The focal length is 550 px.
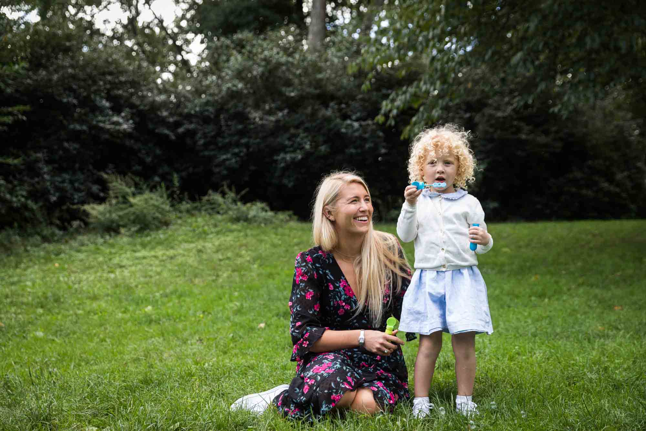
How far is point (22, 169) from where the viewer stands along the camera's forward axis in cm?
1143

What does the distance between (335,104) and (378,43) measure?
6092 millimetres

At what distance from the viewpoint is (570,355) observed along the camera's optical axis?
12.6ft

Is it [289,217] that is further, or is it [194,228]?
[289,217]

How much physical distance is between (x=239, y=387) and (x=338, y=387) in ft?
3.00

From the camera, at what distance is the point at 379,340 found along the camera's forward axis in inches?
101

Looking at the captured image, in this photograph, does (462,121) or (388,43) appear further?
(462,121)

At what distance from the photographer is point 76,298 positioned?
634 centimetres

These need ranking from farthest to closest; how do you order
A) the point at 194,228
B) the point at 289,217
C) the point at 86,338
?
the point at 289,217
the point at 194,228
the point at 86,338

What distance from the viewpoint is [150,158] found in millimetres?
13492

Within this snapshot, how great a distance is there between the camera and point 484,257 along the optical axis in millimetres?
8609

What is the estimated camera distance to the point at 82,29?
41.3 ft

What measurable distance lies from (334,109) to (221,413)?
11995 millimetres

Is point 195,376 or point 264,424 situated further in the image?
point 195,376

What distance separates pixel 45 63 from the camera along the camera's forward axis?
38.5ft

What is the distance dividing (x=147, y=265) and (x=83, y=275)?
906mm

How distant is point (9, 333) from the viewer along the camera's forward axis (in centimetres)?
496

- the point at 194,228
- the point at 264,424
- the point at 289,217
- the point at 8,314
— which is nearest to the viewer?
the point at 264,424

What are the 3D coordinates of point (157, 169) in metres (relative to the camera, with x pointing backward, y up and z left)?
(-13.86, 1.14, 4.14)

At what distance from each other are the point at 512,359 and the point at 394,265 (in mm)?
1452

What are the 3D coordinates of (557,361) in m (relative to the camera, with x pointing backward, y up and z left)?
(-3.68, -0.97, -1.56)

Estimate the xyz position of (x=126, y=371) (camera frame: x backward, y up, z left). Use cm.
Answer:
(-368, -104, 131)

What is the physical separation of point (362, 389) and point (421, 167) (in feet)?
3.88
